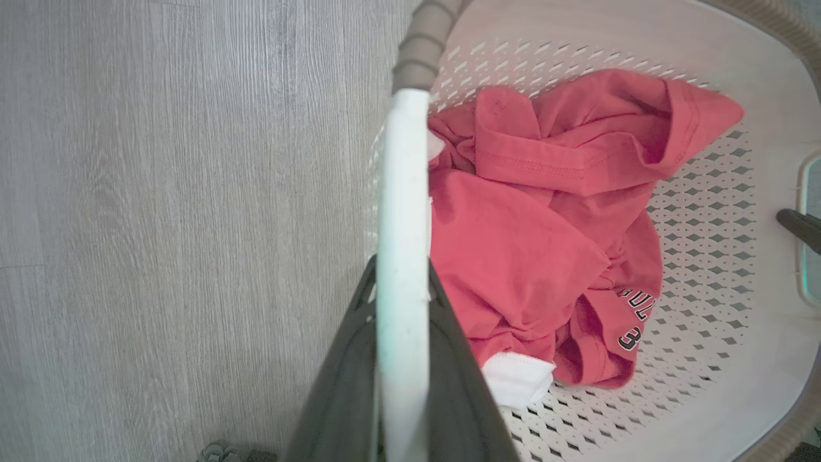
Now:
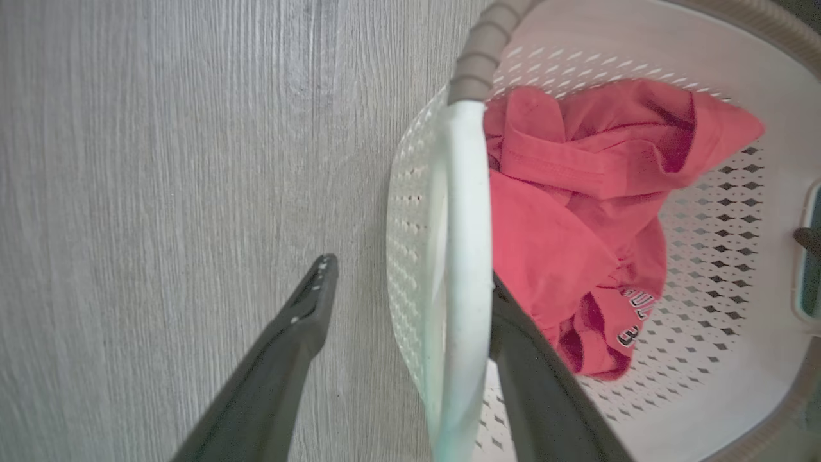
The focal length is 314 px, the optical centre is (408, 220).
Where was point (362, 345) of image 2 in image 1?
[319, 229]
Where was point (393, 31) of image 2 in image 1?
[325, 60]
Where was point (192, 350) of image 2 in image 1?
[226, 226]
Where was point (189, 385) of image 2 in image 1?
[224, 245]
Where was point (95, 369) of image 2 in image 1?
[176, 234]
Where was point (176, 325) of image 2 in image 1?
[218, 212]
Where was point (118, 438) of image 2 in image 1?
[186, 275]
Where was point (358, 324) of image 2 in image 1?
[315, 216]
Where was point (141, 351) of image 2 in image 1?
[200, 226]
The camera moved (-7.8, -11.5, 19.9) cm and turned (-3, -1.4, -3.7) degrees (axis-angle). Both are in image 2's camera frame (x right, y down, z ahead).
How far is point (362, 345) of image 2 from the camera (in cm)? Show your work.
Match in image 1: (319, 229)
Lens distortion: small
Without the rotation = (319, 229) rotated by (3, 1.4, 3.7) degrees = (327, 207)
Disparity in y = 207 − 345 = -138 px
Pixels from centre = 207 − 220 = -13 px
Depth = (focal length × move down − pixels from centre × move ahead) / disparity = (314 × (-11.5) − (-13) × 19.9) / (-138) = (-3611 − (-258.7)) / (-138) = -3352.3 / (-138) = 24.3 cm
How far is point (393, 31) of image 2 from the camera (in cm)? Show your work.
Match in image 1: (325, 60)
Lens distortion: small
Without the rotation = (325, 60) rotated by (3, 1.4, 3.7) degrees = (342, 35)
Disparity in x = 342 − 393 = -51 px
Pixels from centre = 342 − 408 = -66 px
Depth = (focal length × move right − pixels from centre × move ahead) / disparity = (314 × (-7.8) − (-66) × 19.9) / (-51) = (-2449.2 − (-1313.4)) / (-51) = -1135.8 / (-51) = 22.3 cm
